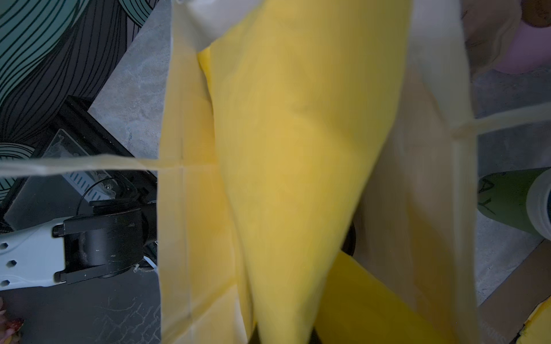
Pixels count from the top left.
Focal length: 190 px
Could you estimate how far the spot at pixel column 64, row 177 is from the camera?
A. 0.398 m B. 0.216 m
A
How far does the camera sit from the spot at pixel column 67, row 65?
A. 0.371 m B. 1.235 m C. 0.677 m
A
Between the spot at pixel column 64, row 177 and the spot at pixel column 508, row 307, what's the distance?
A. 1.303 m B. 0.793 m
B
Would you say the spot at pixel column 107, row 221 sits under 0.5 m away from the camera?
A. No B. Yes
B
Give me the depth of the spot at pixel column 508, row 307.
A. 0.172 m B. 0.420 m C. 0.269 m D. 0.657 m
C
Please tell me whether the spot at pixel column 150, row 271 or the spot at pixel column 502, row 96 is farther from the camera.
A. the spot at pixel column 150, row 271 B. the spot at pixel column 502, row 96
A
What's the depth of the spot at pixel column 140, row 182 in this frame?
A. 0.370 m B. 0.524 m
A
